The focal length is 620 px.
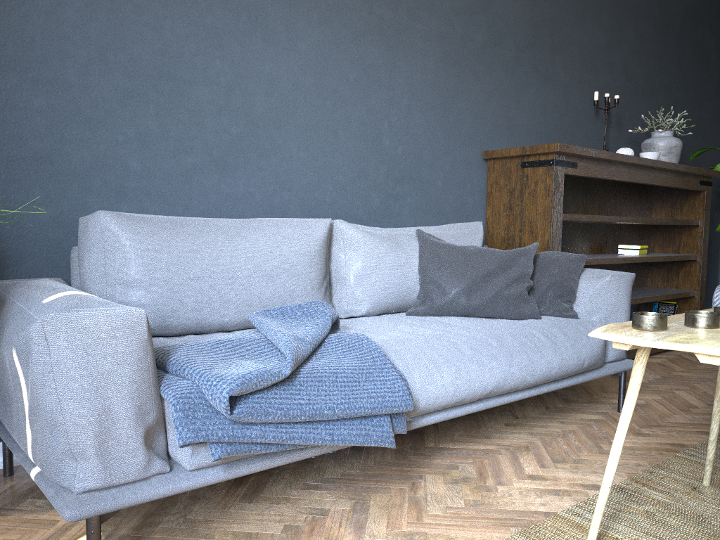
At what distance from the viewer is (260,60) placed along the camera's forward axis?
95.1 inches

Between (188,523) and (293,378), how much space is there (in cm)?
49

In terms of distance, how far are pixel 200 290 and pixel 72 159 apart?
0.62 metres

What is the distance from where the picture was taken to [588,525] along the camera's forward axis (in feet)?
5.26

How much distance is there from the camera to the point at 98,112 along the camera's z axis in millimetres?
2048

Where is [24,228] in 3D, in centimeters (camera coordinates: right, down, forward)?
(-104, -16, 193)

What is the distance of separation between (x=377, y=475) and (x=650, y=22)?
3.91 m

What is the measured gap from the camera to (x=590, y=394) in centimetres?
290

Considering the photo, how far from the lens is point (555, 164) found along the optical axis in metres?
2.99

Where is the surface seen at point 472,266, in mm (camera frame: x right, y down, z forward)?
(431, -50, 2383)

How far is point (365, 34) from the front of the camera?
8.97 feet

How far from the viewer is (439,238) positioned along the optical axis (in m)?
2.58

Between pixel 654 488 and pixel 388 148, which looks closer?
pixel 654 488

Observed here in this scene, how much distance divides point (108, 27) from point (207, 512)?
5.10ft

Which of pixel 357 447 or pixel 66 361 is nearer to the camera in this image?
pixel 66 361

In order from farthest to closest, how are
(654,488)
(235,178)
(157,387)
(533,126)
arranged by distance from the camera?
(533,126), (235,178), (654,488), (157,387)

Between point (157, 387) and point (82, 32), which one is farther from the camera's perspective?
point (82, 32)

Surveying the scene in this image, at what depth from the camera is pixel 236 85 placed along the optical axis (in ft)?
7.73

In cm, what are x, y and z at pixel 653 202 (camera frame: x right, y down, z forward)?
(209, -55, 443)

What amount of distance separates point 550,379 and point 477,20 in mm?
1968

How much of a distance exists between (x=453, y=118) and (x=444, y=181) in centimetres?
32

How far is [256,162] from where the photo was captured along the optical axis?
244 centimetres

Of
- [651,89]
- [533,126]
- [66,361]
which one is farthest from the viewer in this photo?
[651,89]
